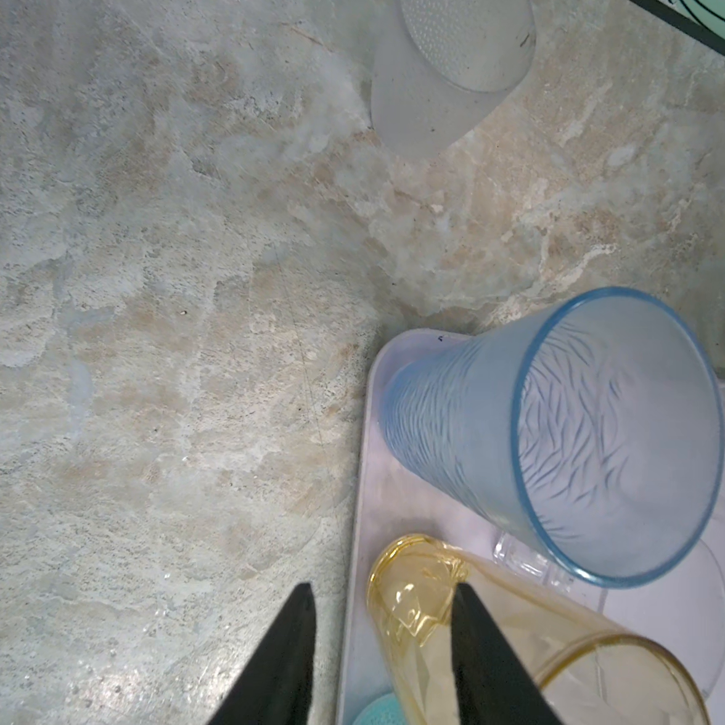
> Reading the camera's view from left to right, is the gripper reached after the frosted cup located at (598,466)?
no
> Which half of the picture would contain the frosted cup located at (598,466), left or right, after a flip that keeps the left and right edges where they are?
right
